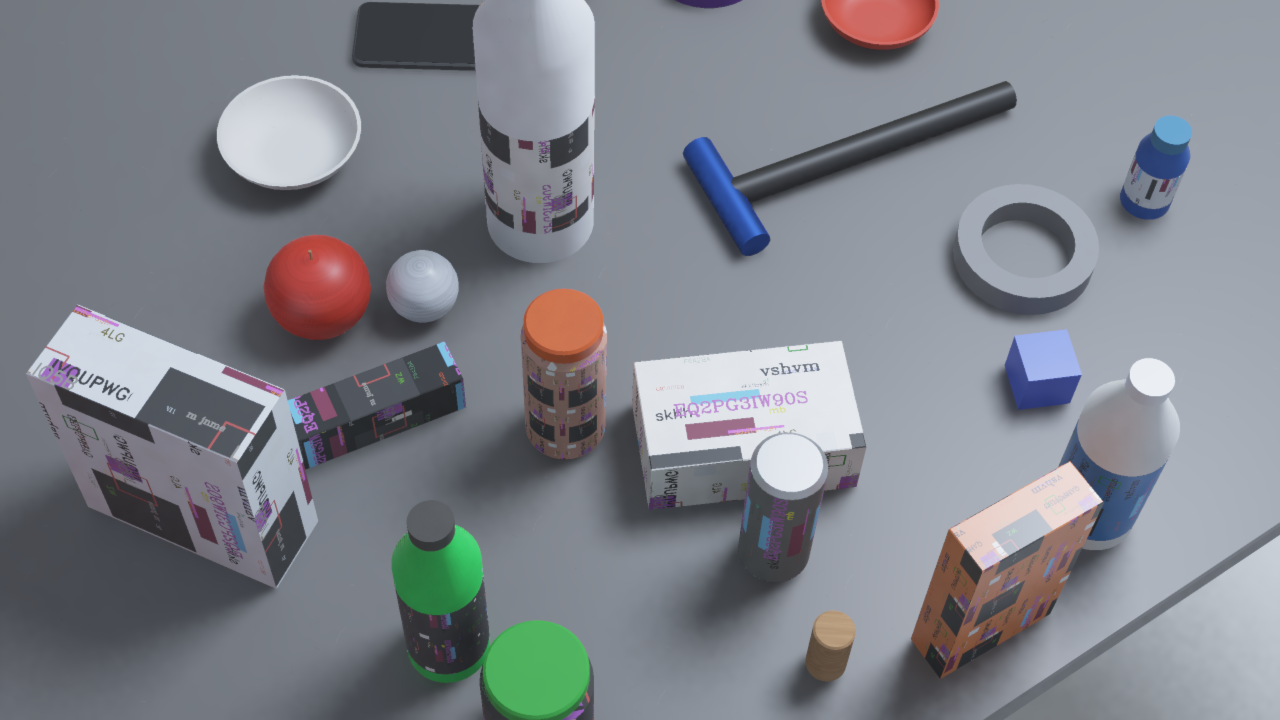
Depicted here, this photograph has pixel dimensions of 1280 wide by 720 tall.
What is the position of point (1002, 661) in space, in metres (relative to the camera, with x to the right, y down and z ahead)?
(0.260, 0.216, 1.350)

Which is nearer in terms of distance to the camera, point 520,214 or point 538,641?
point 538,641

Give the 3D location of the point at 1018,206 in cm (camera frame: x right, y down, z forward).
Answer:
(31.1, -12.6, 155.0)

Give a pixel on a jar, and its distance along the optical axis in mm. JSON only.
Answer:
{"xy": [537, 675], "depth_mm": 1223}

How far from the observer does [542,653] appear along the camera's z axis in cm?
123.1

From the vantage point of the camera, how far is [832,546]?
1.397 metres

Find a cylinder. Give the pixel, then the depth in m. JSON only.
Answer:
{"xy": [830, 645], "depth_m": 1.291}

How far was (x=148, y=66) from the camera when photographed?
163.4 centimetres

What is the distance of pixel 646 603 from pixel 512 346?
0.245 metres

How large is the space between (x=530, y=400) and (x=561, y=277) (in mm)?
176

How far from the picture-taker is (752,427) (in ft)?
4.526

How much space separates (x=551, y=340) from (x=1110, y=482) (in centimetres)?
40.3

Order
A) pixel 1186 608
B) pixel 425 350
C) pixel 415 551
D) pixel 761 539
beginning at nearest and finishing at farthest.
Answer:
pixel 415 551 < pixel 761 539 < pixel 425 350 < pixel 1186 608

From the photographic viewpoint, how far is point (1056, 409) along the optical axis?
1.466 m

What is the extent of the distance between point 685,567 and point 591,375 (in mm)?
163

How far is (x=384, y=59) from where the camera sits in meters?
1.634

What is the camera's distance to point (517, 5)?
4.308 feet

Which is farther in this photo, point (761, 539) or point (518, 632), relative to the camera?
point (761, 539)

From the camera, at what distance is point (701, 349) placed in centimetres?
148.9
